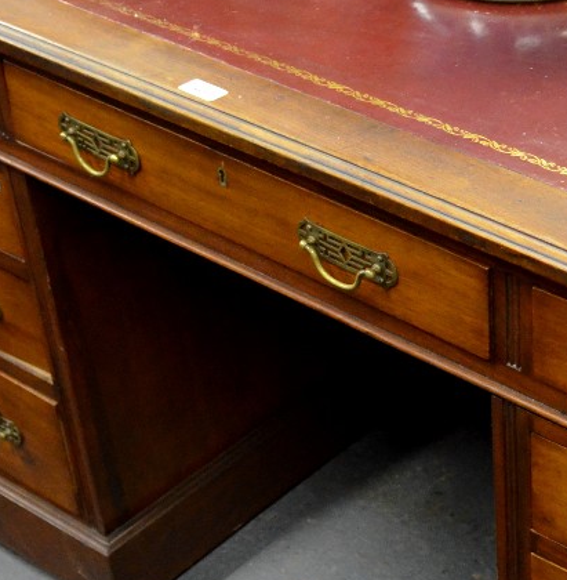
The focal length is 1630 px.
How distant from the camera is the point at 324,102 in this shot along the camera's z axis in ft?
5.01

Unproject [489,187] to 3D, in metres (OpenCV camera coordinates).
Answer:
(0.17, -0.09, 1.38)

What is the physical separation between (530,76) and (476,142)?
0.13 metres

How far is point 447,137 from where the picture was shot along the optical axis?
1.45 m

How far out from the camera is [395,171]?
1.41 metres

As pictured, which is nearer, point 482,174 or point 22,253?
point 482,174

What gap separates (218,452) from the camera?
2.30 meters

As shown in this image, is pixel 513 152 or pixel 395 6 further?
pixel 395 6

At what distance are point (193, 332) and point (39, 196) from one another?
35 cm

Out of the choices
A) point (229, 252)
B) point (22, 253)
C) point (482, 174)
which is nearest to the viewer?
point (482, 174)

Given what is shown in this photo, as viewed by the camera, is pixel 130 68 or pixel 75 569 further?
pixel 75 569

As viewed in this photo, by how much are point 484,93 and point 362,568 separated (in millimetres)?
947

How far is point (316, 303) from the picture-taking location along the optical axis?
5.20ft

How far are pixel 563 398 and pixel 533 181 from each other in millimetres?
191

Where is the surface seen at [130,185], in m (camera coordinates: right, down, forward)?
(-0.16, -0.11, 1.73)

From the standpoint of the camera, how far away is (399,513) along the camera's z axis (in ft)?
7.74

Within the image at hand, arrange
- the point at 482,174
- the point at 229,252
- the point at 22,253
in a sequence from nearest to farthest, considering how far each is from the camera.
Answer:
the point at 482,174
the point at 229,252
the point at 22,253

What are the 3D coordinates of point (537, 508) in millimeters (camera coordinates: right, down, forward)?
(238, 205, 1510)

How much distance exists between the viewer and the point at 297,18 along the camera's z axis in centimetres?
168

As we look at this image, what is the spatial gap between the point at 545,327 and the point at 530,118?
0.21 meters

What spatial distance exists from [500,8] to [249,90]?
293 millimetres

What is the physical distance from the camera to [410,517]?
2348 mm

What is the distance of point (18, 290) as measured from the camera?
80.4 inches
